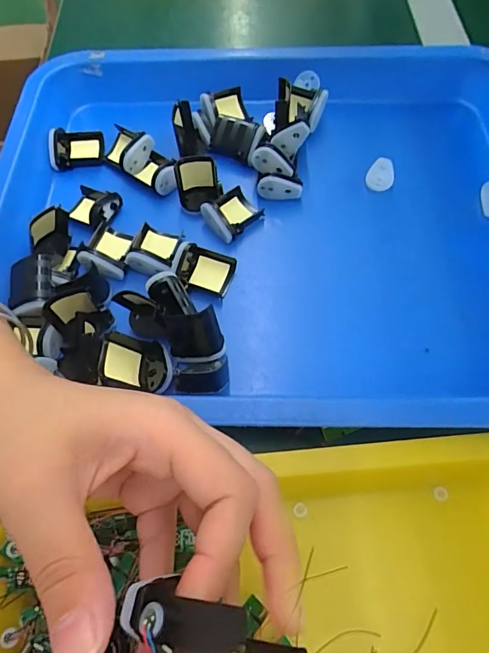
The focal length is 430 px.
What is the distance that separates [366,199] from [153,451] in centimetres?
29.0

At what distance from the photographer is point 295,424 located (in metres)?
0.24

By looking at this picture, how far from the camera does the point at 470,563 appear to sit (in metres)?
0.25

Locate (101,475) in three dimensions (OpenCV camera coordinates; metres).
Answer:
(-0.046, 0.048, 0.139)

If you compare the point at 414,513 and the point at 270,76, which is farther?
the point at 270,76

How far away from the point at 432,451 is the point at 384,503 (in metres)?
0.05

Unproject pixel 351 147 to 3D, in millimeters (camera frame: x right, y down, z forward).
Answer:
(94, -157, 375)

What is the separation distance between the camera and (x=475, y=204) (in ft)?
1.14

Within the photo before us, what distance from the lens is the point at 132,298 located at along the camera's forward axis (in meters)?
0.28

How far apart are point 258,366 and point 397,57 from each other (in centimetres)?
30.4

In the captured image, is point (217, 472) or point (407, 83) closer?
point (217, 472)

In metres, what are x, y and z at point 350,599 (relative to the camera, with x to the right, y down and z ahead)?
(0.060, 0.153, 0.241)

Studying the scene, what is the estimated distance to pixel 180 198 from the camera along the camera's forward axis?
35.1cm

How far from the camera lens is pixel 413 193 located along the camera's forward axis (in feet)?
1.17

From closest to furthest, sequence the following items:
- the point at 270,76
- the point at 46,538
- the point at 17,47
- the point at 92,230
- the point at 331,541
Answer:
the point at 46,538, the point at 331,541, the point at 92,230, the point at 270,76, the point at 17,47

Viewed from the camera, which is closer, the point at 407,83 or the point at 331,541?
the point at 331,541

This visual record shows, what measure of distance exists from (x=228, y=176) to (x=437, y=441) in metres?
0.27

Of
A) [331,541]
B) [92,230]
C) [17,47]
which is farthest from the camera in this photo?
[17,47]

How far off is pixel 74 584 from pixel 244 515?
0.05m

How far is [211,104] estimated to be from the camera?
1.211ft

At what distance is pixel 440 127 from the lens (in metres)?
0.39

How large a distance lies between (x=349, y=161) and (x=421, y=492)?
265mm

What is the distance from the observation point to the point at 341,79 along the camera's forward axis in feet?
1.30
